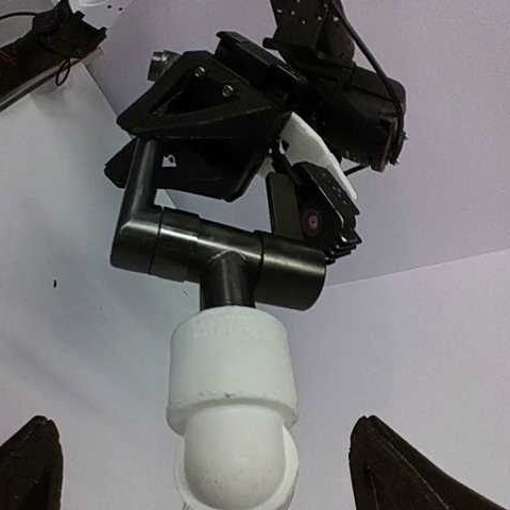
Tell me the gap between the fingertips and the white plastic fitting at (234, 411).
roughly 0.7in
